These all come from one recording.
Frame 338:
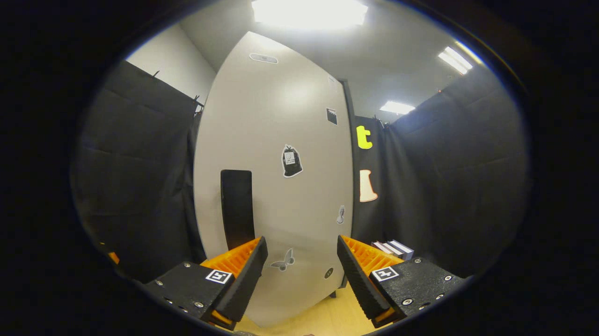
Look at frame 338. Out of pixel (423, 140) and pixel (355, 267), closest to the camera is pixel (355, 267).
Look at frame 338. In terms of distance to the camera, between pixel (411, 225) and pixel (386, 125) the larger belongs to pixel (386, 125).
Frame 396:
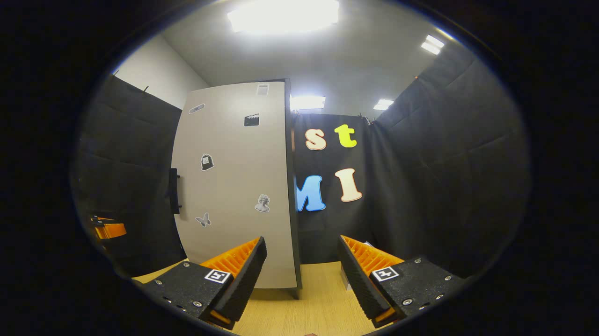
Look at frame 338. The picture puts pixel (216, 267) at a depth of 0.07 metres.
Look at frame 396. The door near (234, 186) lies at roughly 0.33 metres from the camera.
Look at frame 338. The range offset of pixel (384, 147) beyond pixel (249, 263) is 0.92 metres.
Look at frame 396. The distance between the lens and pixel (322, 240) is 0.79 metres.
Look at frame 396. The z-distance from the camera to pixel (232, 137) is 0.34 metres.
